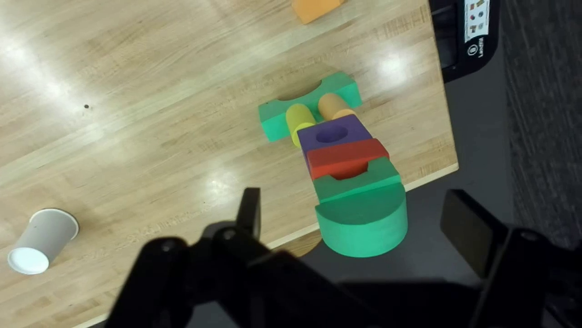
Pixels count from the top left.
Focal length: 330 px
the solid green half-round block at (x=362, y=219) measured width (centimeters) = 5.4
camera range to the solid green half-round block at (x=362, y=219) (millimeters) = 273
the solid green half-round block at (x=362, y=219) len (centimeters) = 7.7
